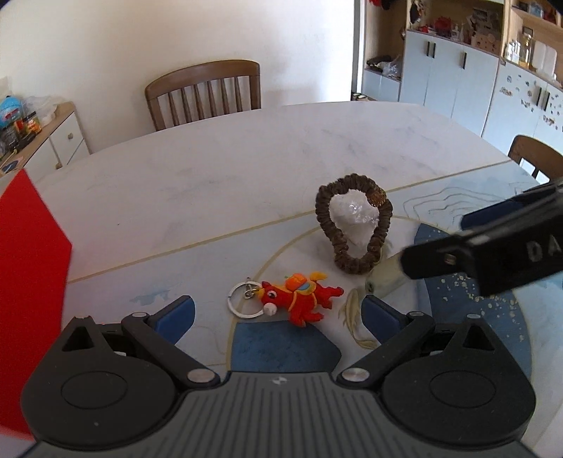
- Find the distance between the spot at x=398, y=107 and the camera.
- 467mm
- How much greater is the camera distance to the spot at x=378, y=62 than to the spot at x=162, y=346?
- 2206mm
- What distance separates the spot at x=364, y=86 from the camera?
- 2560mm
